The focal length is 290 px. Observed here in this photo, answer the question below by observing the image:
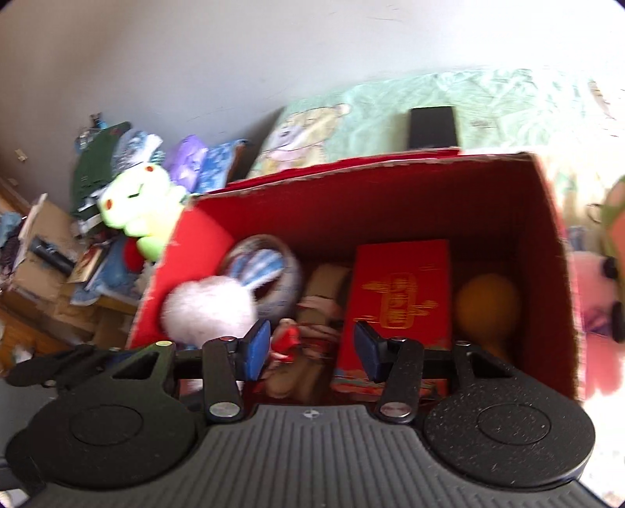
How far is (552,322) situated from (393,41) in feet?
1.651

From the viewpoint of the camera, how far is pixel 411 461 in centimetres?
4.0

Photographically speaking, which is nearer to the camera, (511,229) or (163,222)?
(511,229)

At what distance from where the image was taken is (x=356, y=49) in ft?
1.417

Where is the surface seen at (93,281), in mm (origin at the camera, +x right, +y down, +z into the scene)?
(-528, 66, 555)

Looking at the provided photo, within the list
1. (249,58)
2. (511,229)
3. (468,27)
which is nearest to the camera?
(511,229)

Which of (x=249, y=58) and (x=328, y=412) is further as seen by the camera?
(x=249, y=58)

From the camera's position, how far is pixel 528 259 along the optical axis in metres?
0.157

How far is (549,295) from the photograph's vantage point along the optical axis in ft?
0.384

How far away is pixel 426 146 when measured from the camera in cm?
33.2

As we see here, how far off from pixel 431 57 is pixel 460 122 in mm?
184

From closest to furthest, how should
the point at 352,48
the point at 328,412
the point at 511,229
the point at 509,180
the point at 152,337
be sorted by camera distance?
the point at 328,412 < the point at 509,180 < the point at 511,229 < the point at 152,337 < the point at 352,48

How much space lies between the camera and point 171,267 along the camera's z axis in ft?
0.762

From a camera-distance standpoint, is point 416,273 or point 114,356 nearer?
point 114,356

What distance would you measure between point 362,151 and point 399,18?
0.884 feet

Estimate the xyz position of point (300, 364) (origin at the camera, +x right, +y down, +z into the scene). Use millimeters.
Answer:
(-10, 90, 227)

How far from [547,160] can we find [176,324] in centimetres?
41.8

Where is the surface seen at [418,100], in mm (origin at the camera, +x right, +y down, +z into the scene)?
(169, -246, 400)

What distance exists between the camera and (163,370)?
0.068 meters

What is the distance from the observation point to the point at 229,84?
0.546 m

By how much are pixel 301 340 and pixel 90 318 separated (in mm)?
1169

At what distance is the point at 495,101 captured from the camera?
0.333 m
